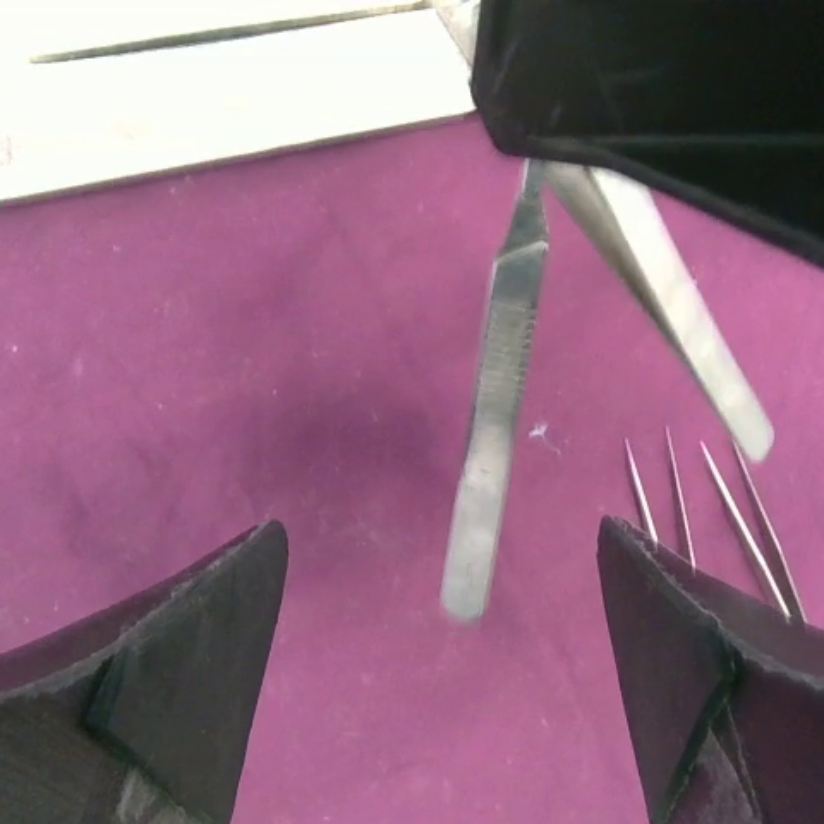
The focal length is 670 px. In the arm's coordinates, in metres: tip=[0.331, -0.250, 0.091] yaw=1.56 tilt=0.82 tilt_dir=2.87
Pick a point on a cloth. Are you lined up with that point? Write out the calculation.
Cloth: at (198, 356)
Spot straight below the gripper: (393, 480)
Gap right in the picture ≈ -0.059 m
Gap up in the picture ≈ 0.039 m
Picture right, in the arm's axes = (cos(yaw), sin(yaw)) = (cos(1.56), sin(1.56)) = (0.011, 1.000)
Picture up, in the arm's axes = (-sin(yaw), cos(yaw)) = (-1.000, 0.011)
Move = gap right * picture right + gap up * picture up = -0.059 * (0.011, 1.000) + 0.039 * (-1.000, 0.011) = (-0.040, -0.059) m
New position = tip + move = (0.331, -0.250) + (-0.040, -0.059) = (0.291, -0.309) m
Distance to move = sqrt((-0.040)^2 + (-0.059)^2) = 0.071 m
Lined up (within 0.02 m)? 0.071 >= 0.02, so no
